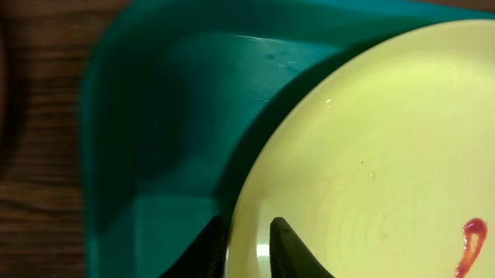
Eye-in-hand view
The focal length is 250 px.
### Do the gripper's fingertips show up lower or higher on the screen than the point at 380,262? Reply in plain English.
In the camera image, the gripper's fingertips appear higher than the point at 380,262.

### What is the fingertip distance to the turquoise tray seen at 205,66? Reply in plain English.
The Euclidean distance from the gripper fingertips to the turquoise tray seen at 205,66 is 0.066 metres.

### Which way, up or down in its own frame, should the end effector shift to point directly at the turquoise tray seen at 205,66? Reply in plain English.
In the gripper's frame, pointing straight at the turquoise tray seen at 205,66 requires the gripper to move up.

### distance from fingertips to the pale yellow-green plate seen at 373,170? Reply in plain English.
Right now, the pale yellow-green plate seen at 373,170 is 0.063 metres from the gripper tips.

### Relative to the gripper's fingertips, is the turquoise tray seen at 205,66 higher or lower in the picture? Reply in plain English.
In the picture, the turquoise tray seen at 205,66 appears higher than the gripper's fingertips.

